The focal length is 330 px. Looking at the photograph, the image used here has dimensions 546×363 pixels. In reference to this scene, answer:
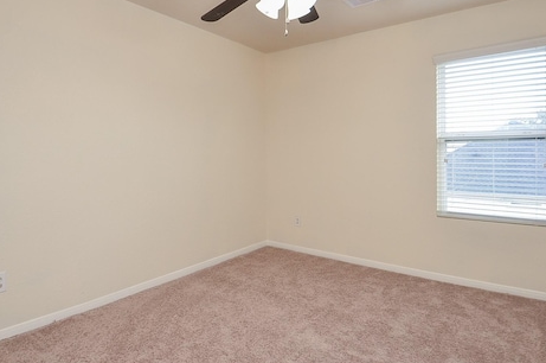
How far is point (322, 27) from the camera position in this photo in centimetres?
327

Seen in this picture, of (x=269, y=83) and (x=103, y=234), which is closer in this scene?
(x=103, y=234)

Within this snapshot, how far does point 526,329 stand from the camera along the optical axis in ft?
7.22

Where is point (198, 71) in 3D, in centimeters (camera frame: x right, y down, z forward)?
(-76, -114, 343)

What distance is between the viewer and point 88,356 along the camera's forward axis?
2.07 m

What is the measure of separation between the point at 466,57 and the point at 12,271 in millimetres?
3837

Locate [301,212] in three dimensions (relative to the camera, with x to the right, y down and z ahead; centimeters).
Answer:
(36, 38, 407)

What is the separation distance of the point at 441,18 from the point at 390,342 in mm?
2762

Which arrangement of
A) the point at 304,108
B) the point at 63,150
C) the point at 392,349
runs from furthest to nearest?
the point at 304,108 > the point at 63,150 > the point at 392,349

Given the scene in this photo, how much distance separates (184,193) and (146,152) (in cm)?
57

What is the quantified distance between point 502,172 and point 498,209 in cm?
32

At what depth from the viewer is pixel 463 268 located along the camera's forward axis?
117 inches

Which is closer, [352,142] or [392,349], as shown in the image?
[392,349]

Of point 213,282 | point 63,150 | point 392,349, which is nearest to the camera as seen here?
point 392,349

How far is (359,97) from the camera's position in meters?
3.48

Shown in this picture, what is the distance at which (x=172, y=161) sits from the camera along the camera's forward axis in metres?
3.26

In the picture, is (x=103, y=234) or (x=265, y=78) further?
(x=265, y=78)

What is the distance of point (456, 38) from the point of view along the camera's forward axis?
2.86 metres

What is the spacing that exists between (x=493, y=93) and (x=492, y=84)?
0.24 feet

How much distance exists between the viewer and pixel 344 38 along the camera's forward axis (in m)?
3.53

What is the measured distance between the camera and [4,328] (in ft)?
7.54

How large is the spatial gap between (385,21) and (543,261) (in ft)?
8.16

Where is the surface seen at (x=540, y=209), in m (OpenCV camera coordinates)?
(2.15, 0.22, 2.57)
